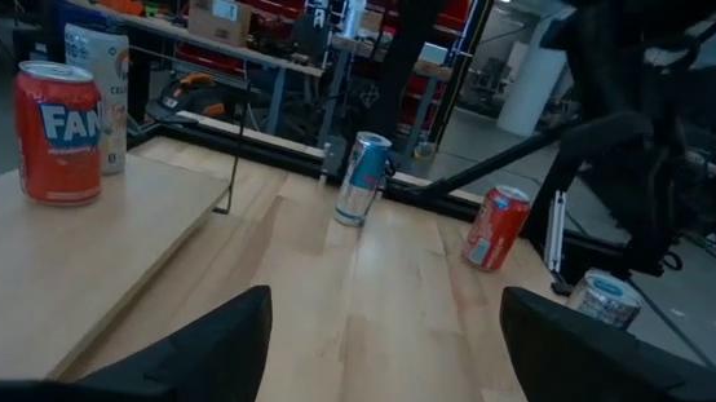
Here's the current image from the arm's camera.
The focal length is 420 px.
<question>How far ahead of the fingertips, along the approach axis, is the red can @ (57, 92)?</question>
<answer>Roughly 27.3 cm.</answer>
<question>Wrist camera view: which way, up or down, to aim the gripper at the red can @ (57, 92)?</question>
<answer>Up.</answer>
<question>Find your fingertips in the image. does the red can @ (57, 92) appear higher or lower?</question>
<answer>Higher.</answer>
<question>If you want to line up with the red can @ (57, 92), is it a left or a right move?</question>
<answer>Left.</answer>
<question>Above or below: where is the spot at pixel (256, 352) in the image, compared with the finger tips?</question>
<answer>Below.</answer>
